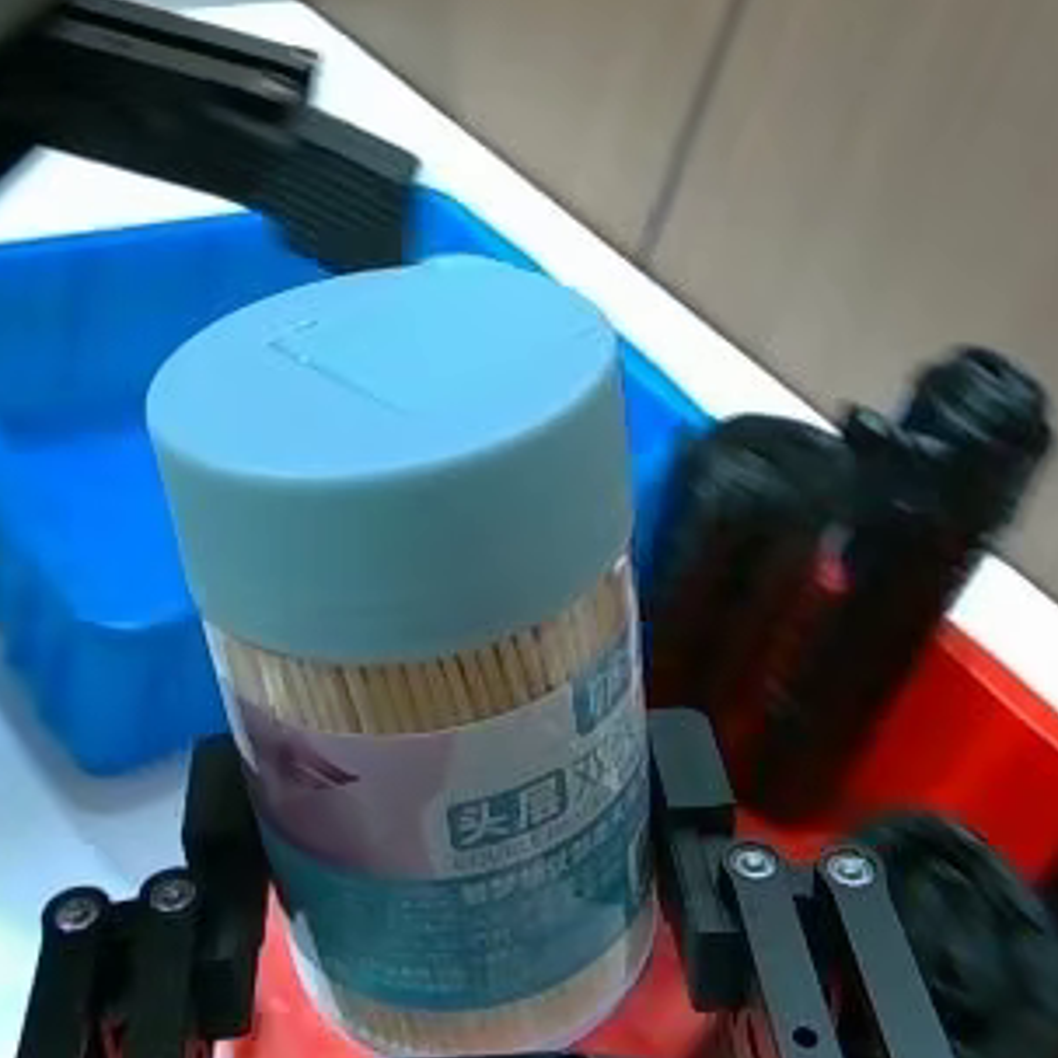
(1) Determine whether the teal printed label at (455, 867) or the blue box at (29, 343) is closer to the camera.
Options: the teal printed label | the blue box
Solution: the teal printed label
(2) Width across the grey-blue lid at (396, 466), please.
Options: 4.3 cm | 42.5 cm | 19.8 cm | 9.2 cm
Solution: 4.3 cm
